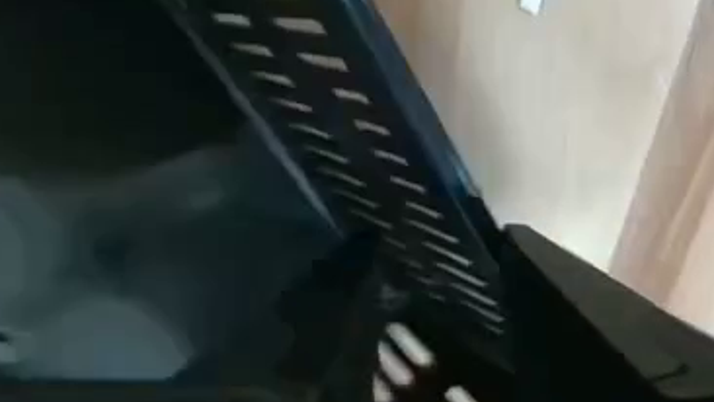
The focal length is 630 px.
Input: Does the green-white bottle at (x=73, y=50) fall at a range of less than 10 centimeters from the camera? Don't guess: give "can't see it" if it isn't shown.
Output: can't see it
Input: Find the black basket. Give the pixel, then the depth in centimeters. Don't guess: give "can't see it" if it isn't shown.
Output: (x=43, y=125), 13 centimeters
